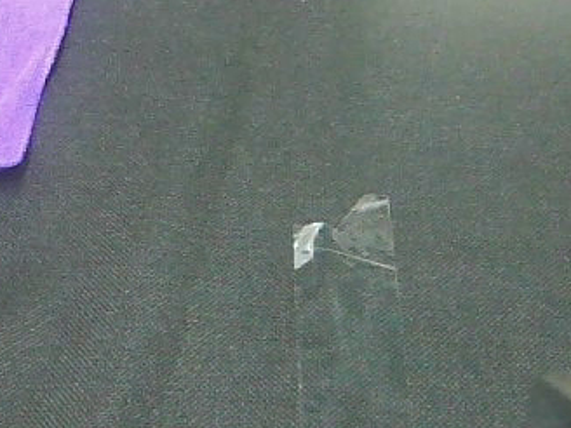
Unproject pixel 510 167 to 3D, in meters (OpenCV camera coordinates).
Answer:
(0.102, -0.021, 0.410)

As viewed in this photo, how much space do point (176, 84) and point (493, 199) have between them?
0.159 meters

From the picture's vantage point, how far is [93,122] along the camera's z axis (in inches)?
16.26

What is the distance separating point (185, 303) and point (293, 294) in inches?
1.79

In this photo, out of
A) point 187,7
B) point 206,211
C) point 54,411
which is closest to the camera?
point 54,411

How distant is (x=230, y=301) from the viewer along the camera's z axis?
364mm

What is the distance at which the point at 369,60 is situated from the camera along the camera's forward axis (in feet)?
1.457

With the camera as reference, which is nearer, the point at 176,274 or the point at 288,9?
the point at 176,274

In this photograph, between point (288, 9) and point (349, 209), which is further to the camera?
point (288, 9)

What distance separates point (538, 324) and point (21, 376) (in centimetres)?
21.0

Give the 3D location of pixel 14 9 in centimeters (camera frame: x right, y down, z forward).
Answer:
(-14.1, -10.7, 44.6)

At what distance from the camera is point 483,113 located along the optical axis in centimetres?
42.8

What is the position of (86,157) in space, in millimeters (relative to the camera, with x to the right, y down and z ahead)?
(-93, -27, 402)

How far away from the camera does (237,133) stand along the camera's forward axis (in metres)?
0.414

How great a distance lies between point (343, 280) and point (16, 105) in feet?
0.592

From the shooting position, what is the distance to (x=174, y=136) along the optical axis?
41.1cm

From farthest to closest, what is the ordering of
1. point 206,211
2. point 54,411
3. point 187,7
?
point 187,7, point 206,211, point 54,411

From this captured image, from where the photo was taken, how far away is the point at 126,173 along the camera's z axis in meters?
0.398

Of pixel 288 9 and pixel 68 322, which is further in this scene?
pixel 288 9

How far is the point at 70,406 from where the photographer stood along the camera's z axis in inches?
13.14

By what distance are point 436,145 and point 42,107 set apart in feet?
0.621

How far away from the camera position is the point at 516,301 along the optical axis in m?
0.372

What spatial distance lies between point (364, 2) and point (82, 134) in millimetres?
166
